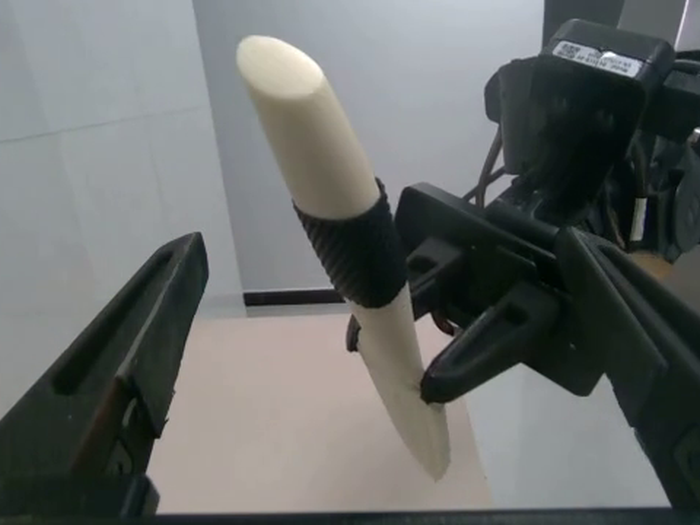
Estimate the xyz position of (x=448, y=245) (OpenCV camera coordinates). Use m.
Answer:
(0.045, -0.008, 0.220)

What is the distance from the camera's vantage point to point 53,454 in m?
0.07

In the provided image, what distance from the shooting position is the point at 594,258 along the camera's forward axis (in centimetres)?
11.2

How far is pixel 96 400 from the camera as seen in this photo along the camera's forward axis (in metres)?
0.07

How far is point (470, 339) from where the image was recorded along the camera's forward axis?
17.8 centimetres

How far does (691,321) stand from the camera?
88mm

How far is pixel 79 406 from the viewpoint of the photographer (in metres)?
0.07

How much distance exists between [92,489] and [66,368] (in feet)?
0.09

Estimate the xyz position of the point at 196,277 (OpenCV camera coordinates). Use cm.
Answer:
(-3.9, 0.4, 11.9)

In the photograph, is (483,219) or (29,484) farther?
(483,219)

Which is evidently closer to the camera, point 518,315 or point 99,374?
point 99,374

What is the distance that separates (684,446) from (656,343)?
0.059 feet

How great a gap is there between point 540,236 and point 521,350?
2.02 inches

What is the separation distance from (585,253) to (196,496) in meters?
0.55

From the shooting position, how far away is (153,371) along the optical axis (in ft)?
0.30

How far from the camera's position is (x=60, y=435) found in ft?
0.23

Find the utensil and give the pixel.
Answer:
[352, 292]
